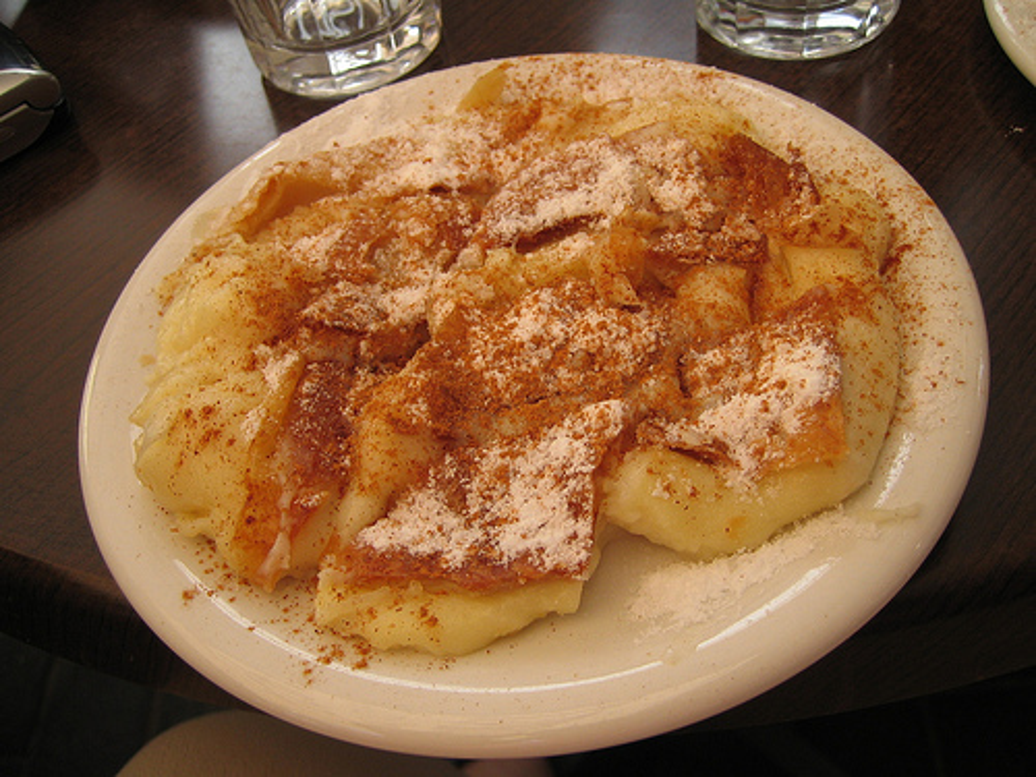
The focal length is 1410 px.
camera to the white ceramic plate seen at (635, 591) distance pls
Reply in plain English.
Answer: The estimated depth of the white ceramic plate seen at (635, 591) from the camera is 37.2 cm.
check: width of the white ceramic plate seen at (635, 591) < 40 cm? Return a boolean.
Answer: true
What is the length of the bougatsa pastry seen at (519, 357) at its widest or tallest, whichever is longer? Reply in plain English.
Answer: The actual length of the bougatsa pastry seen at (519, 357) is close to 21.5 cm.
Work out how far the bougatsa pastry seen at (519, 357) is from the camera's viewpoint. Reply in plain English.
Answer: In this image, the depth of the bougatsa pastry seen at (519, 357) is roughly 39.9 cm.
